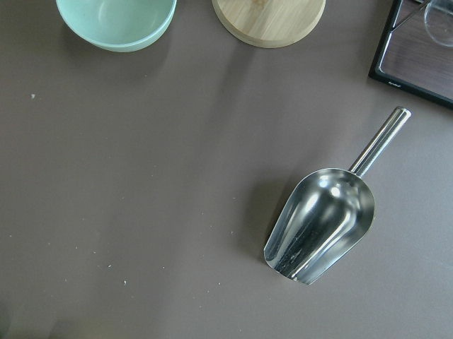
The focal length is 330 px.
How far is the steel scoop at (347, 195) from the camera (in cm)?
37.1
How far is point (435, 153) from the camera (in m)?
0.424
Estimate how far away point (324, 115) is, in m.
0.420
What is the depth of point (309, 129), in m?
0.418
